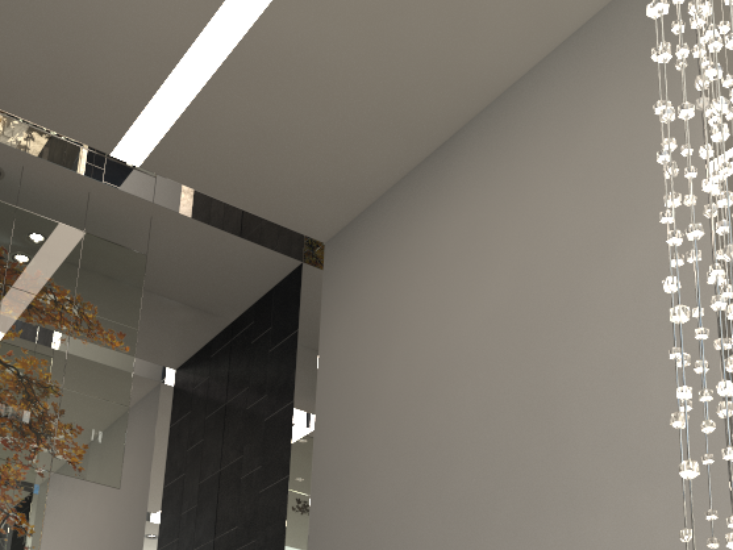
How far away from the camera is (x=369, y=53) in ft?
21.9

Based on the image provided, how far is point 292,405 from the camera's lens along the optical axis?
25.7ft

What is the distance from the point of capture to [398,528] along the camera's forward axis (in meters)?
6.26

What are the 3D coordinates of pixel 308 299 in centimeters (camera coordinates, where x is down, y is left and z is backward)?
(18, 41, -816)

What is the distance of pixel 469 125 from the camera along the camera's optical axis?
710 centimetres

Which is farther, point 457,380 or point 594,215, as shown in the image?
point 457,380

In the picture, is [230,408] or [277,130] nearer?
[277,130]

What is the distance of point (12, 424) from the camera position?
265 inches

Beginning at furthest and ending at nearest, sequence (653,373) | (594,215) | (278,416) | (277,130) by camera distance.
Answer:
(278,416) > (277,130) > (594,215) > (653,373)

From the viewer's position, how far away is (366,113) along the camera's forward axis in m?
7.08

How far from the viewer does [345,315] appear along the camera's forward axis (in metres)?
7.62

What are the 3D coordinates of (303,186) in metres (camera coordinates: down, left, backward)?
(-0.55, 0.41, -7.68)

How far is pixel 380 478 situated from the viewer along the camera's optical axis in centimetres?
658

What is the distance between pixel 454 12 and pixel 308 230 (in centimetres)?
217

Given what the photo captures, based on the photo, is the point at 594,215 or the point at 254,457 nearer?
the point at 594,215

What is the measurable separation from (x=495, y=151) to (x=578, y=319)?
4.85ft

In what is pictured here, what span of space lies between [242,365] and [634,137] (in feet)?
13.0

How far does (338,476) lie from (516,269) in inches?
70.0

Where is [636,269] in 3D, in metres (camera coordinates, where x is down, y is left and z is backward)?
(-0.01, -1.24, -5.39)

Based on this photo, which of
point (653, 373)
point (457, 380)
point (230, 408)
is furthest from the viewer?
point (230, 408)

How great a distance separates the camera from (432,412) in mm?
6374

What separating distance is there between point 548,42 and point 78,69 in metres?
2.63

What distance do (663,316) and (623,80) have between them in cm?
141
